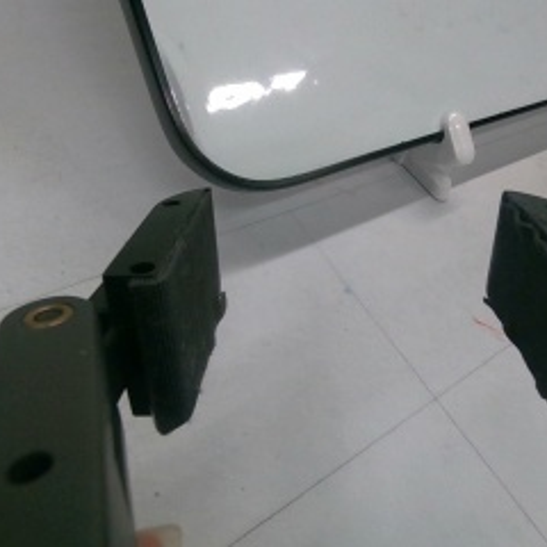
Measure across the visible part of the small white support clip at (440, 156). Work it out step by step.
True size ≈ 3.4 cm
Opposite edges: (417, 181), (469, 127)
Size in the image = sqrt((469 - 417)^2 + (181 - 127)^2) = 75 px
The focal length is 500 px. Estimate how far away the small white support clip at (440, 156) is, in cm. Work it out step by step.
Depth = focal length * true size / size in the image = 500 * 3.4 / 75 = 22.7 cm
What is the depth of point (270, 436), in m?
0.147
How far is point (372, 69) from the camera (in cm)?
18.8
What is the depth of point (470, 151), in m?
0.211
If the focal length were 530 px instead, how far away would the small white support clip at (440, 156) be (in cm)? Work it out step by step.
Depth = focal length * true size / size in the image = 530 * 3.4 / 75 = 24.0 cm
